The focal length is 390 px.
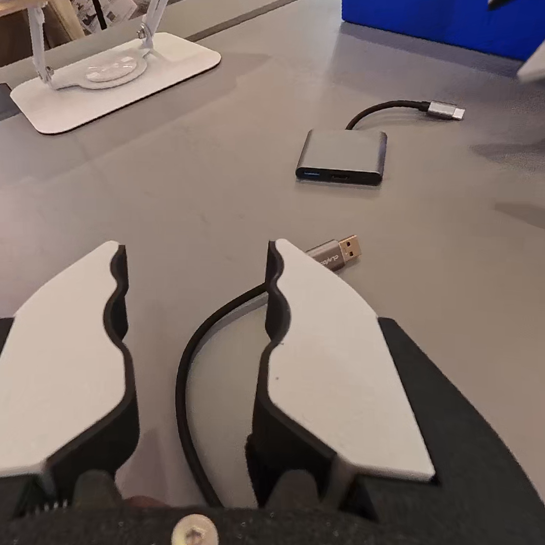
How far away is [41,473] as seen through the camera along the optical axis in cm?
5.5

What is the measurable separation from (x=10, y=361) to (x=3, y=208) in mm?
279

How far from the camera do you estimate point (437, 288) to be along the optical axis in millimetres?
226

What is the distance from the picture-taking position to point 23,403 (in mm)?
63

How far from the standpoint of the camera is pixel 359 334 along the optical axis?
9.2 cm

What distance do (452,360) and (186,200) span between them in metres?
0.193

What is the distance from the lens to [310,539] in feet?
0.167

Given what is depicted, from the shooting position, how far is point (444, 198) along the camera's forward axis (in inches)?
10.76

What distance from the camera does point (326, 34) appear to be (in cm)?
47.0

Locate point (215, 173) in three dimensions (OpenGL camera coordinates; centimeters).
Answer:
(-4.8, 7.9, -30.1)

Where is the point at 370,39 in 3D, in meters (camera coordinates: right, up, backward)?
(0.100, 0.254, -0.447)

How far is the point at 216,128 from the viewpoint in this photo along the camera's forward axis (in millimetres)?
345

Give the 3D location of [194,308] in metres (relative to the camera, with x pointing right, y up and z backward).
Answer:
(-0.047, -0.020, -0.217)

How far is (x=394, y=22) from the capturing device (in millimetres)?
446
